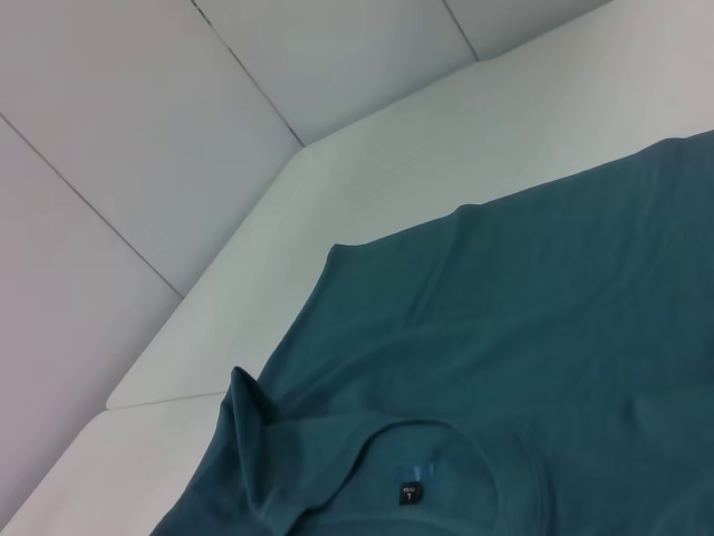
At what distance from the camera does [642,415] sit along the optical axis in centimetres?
35.5

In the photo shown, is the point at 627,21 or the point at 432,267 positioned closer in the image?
the point at 432,267

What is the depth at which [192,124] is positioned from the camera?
41.92 inches

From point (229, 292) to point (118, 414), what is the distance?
20.3 cm

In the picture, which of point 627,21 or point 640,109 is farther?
point 627,21

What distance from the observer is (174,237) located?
1.03 m

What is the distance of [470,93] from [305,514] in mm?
620

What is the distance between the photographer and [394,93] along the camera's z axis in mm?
1051

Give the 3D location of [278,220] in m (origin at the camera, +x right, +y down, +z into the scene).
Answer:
(-0.127, -0.076, 1.009)

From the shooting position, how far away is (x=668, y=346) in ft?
1.25

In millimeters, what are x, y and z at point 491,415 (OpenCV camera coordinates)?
(80, 91, 425)

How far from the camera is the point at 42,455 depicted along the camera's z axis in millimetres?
866

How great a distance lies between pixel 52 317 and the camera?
0.90 m

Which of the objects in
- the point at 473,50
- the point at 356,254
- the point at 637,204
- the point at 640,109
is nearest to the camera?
the point at 637,204

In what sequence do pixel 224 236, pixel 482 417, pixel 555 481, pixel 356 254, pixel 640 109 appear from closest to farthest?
1. pixel 555 481
2. pixel 482 417
3. pixel 640 109
4. pixel 356 254
5. pixel 224 236

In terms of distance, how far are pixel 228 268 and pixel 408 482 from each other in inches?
24.43

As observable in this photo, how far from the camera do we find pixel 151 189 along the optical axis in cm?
101.1

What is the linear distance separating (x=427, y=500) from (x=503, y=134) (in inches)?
17.60

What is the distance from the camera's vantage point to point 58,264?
909 mm

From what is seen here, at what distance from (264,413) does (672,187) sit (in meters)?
0.37

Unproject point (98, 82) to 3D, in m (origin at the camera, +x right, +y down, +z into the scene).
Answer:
(-0.374, -0.268, 0.966)

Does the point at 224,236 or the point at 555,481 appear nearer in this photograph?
the point at 555,481

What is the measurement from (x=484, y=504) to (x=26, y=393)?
69.1cm
